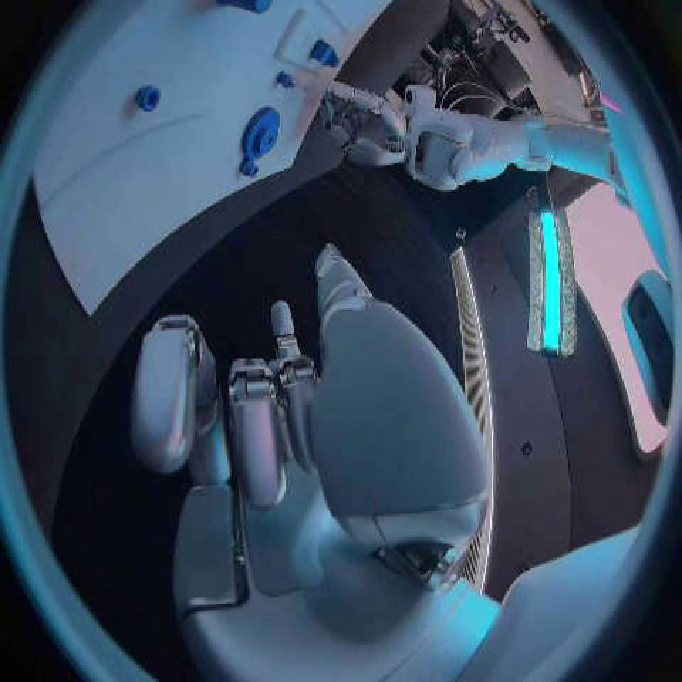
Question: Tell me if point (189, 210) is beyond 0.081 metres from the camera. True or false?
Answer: true

